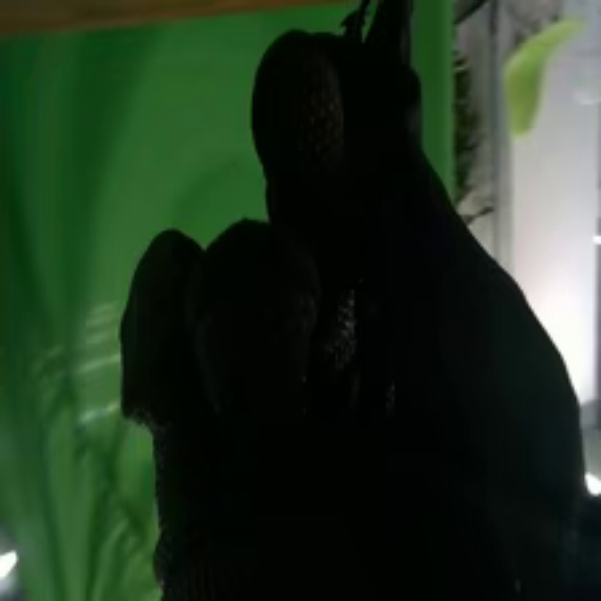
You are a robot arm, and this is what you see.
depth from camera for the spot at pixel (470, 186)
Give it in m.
2.79 m.
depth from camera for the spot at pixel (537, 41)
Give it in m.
2.22 m.
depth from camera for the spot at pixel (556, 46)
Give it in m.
2.22 m.
